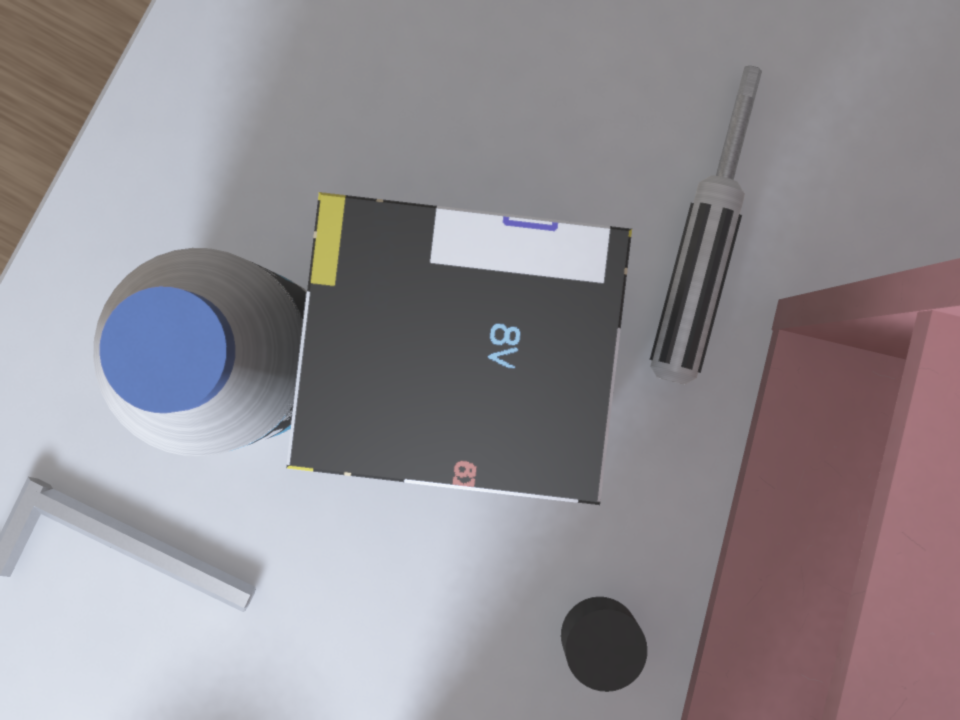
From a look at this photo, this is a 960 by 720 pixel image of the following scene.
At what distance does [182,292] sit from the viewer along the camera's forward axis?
0.336 metres

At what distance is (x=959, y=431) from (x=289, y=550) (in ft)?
0.786

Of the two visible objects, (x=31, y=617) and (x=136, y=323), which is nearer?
(x=136, y=323)

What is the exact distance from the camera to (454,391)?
1.150ft

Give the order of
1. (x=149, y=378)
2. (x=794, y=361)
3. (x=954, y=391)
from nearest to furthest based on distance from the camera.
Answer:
(x=954, y=391), (x=149, y=378), (x=794, y=361)

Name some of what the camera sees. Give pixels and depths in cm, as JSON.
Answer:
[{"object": "box", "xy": [459, 348], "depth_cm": 35.1}, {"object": "bottle", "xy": [201, 351], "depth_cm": 33.6}]

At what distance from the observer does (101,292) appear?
471 mm

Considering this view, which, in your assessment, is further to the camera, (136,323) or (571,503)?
(571,503)

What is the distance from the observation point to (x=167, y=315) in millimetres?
336

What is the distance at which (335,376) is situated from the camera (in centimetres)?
35.0

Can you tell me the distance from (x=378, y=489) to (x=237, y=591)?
5.6 cm

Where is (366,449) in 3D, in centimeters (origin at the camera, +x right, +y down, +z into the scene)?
(-2.8, 2.2, 35.0)

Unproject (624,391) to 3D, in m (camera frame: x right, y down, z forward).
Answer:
(0.048, 0.010, 0.471)

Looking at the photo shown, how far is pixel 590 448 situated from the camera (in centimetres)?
35.0

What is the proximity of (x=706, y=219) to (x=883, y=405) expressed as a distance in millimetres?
84

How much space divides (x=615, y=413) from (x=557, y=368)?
0.124 m

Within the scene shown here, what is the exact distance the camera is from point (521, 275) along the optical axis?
351 millimetres

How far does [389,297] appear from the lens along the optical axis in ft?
1.150
